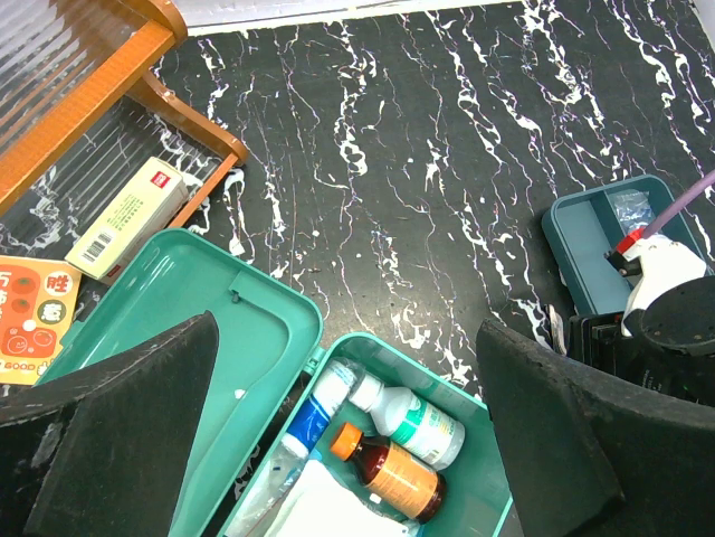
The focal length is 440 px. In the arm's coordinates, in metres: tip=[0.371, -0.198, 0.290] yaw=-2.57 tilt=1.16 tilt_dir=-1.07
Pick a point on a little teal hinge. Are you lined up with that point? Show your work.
Little teal hinge: pixel (316, 358)
Going straight down, the gripper lands at: (309, 362)
Error right in the image ≈ 0.005 m
Error up in the image ≈ 0.003 m
Image right, in the arm's axes = (cos(yaw), sin(yaw)) = (cos(-2.57), sin(-2.57)) = (-0.841, -0.541)
Image up, in the arm's axes = (-sin(yaw), cos(yaw)) = (0.541, -0.841)
Move = error right * image right + error up * image up = 0.005 * (-0.841, -0.541) + 0.003 * (0.541, -0.841) = (-0.003, -0.005) m
Target = tip + move = (0.371, -0.198) + (-0.003, -0.005) = (0.368, -0.203) m
Distance to move = sqrt((-0.003)^2 + (-0.005)^2) = 0.006 m
Lined up (within 0.02 m)? 0.006 < 0.02, so yes
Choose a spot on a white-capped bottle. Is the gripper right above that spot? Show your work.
White-capped bottle: pixel (403, 416)
Going straight down, the gripper lands at: (309, 362)
Error right in the image ≈ 0.085 m
Error up in the image ≈ -0.038 m
Image right, in the arm's axes = (cos(yaw), sin(yaw)) = (cos(-2.57), sin(-2.57)) = (-0.841, -0.541)
Image up, in the arm's axes = (-sin(yaw), cos(yaw)) = (0.541, -0.841)
Move = error right * image right + error up * image up = 0.085 * (-0.841, -0.541) + (-0.038) * (0.541, -0.841) = (-0.092, -0.014) m
Target = tip + move = (0.371, -0.198) + (-0.092, -0.014) = (0.279, -0.212) m
Distance to move = sqrt((-0.092)^2 + (-0.014)^2) = 0.093 m
Lined up (within 0.02 m)? 0.093 >= 0.02, so no
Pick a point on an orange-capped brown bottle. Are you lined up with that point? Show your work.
Orange-capped brown bottle: pixel (388, 470)
Going straight down, the gripper lands at: (309, 362)
Error right in the image ≈ 0.071 m
Error up in the image ≈ -0.079 m
Image right, in the arm's axes = (cos(yaw), sin(yaw)) = (cos(-2.57), sin(-2.57)) = (-0.841, -0.541)
Image up, in the arm's axes = (-sin(yaw), cos(yaw)) = (0.541, -0.841)
Move = error right * image right + error up * image up = 0.071 * (-0.841, -0.541) + (-0.079) * (0.541, -0.841) = (-0.102, 0.028) m
Target = tip + move = (0.371, -0.198) + (-0.102, 0.028) = (0.269, -0.170) m
Distance to move = sqrt((-0.102)^2 + 0.028^2) = 0.106 m
Lined up (within 0.02 m)? 0.106 >= 0.02, so no
